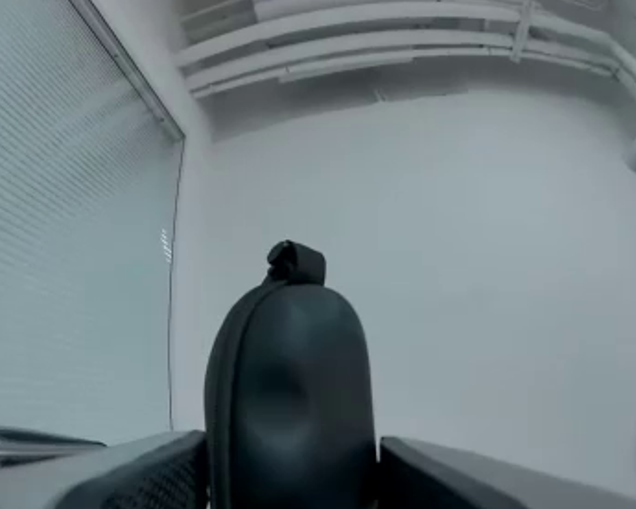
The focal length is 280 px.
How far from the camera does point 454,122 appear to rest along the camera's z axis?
1485mm

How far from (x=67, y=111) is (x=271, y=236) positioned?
0.934 m

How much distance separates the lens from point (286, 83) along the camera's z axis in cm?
183.0

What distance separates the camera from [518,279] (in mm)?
1076

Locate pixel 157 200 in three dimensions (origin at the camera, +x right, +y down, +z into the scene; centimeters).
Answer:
(-61.4, -22.7, 98.6)

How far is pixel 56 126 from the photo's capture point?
55.6 cm

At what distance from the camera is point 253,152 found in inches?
62.05

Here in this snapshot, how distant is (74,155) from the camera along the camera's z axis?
2.027ft

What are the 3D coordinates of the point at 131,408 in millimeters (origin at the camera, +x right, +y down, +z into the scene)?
(-524, 421, 606)

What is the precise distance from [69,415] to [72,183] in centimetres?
60.0

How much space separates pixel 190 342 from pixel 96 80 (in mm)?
1007

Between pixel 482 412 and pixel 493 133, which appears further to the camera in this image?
pixel 493 133

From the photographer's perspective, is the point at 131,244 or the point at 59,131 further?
the point at 131,244

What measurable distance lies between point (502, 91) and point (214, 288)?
6.967 ft

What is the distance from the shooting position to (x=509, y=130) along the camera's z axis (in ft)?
4.693

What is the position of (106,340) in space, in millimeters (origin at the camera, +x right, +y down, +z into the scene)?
(-567, 214, 600)

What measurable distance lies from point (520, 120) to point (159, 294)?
82.42 inches

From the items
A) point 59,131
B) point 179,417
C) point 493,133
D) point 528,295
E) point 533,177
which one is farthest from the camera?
point 493,133

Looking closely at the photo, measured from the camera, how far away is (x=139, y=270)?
0.804m

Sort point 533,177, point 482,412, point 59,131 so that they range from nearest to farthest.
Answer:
1. point 59,131
2. point 482,412
3. point 533,177

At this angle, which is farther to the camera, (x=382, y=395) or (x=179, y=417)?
(x=382, y=395)

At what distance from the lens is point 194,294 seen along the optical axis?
3.487 feet

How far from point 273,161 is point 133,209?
0.854 metres
